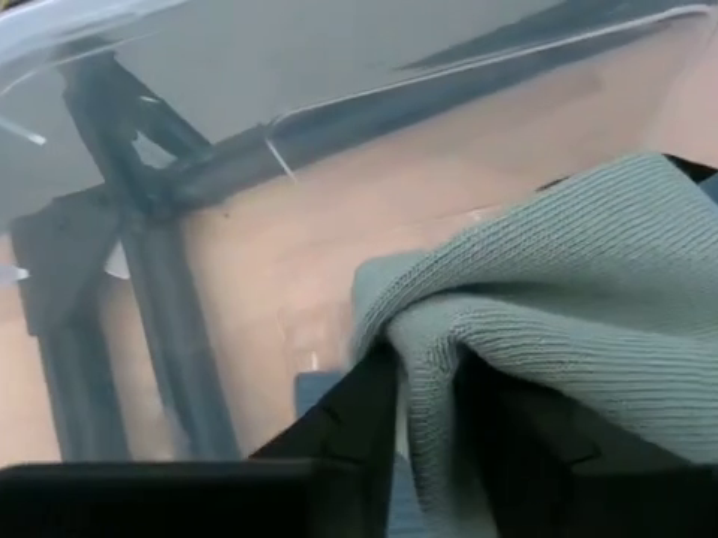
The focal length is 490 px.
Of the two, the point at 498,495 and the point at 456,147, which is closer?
the point at 498,495

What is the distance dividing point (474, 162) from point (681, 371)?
0.164 metres

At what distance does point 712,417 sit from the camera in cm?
7.7

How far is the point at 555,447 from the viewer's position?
6.1 cm

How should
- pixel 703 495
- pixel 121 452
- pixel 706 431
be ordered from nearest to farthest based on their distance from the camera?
pixel 703 495
pixel 706 431
pixel 121 452

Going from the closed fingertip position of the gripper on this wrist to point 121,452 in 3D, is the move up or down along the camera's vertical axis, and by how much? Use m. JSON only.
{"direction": "down", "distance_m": 0.063}

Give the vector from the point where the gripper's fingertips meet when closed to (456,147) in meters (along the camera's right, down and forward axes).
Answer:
(0.032, -0.079, 0.122)

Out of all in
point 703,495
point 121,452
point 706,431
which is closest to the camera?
point 703,495

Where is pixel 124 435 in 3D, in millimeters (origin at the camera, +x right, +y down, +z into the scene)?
(-107, 76, 225)

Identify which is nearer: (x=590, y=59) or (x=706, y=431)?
(x=706, y=431)

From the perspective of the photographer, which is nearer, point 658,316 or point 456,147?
point 658,316

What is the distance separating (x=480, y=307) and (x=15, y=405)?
248 mm

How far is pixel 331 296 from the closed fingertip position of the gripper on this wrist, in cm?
12.6

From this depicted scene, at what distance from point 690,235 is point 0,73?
141mm

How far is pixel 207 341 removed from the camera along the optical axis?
24.2cm

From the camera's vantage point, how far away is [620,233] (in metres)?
0.087

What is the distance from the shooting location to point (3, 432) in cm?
23.8

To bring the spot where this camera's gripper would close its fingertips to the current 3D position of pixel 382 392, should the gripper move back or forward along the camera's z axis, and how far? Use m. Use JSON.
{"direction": "back", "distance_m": 0.029}

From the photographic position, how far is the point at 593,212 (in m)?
0.088

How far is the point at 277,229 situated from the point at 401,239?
62 mm

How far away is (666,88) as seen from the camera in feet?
0.701

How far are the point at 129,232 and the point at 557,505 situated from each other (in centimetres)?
22.7

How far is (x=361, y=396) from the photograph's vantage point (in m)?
0.077

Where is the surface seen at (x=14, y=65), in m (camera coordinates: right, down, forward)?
(-0.071, -0.042, 0.103)

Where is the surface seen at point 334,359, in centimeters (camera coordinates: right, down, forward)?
(-1.1, 4.2, 22.7)

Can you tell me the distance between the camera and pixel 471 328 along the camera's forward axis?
79 millimetres
